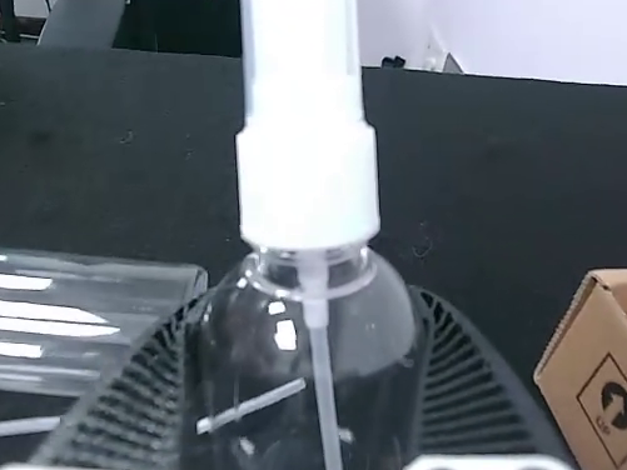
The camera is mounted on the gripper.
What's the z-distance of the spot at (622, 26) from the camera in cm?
roughly 68.3 cm
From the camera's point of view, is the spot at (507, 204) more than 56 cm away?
no
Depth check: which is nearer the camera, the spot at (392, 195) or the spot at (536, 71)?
the spot at (392, 195)
